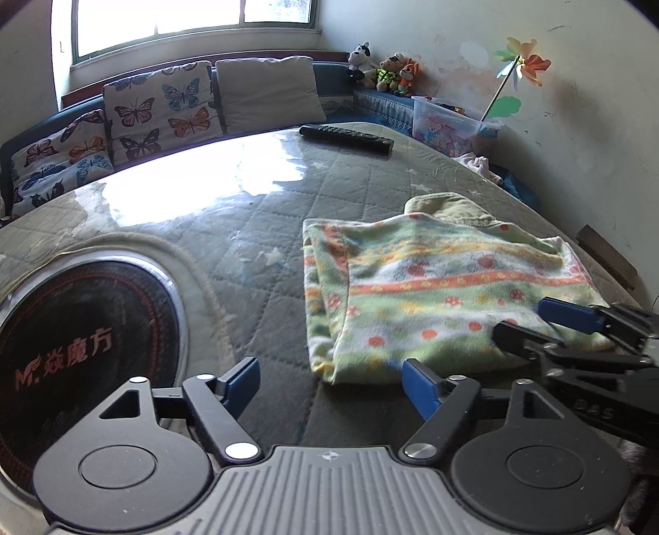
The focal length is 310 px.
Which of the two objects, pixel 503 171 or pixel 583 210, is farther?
pixel 503 171

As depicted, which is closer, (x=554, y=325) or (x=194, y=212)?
(x=554, y=325)

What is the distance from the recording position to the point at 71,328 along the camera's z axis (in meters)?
0.19

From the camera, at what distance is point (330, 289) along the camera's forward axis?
21.6 centimetres

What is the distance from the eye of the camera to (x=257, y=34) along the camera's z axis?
1.78 m

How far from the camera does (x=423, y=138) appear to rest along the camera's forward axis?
1.43 m

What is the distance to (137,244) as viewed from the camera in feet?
0.86

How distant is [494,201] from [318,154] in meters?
0.28

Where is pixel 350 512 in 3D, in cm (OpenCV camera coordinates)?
(0.3, 3.8, 4.2)

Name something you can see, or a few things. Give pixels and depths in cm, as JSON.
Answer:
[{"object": "round black cooktop", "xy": [82, 337], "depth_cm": 18.4}, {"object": "glossy grey quilted bench", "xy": [288, 214], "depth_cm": 31.0}, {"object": "folded green fleece garment", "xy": [432, 296], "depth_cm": 21.3}]

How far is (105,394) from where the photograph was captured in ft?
0.51

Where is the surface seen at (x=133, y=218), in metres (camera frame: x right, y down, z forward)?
(-0.229, -0.081, 0.292)

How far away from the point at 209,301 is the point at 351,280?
108mm

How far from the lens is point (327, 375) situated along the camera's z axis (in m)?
0.17

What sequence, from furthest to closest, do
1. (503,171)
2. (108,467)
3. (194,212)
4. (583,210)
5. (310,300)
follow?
(503,171) → (583,210) → (194,212) → (310,300) → (108,467)

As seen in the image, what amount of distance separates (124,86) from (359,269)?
168.8 cm

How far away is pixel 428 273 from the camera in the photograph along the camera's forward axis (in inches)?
9.11

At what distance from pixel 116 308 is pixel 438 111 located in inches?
61.13
